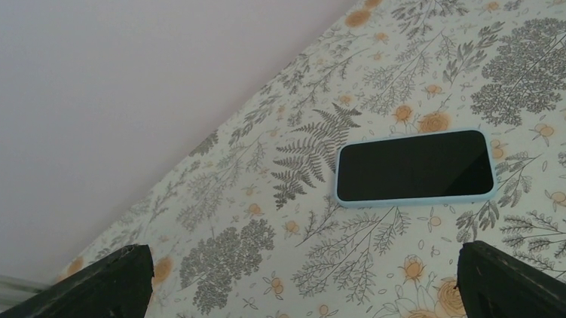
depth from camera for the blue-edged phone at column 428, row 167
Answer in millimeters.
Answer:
Roughly 318 mm.
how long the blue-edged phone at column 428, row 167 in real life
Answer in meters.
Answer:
It comes to about 0.15 m.
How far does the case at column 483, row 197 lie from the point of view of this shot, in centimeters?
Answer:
It's roughly 29 cm from the lens.
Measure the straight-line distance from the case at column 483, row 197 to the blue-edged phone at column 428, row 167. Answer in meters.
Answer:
Straight line: 0.05 m.
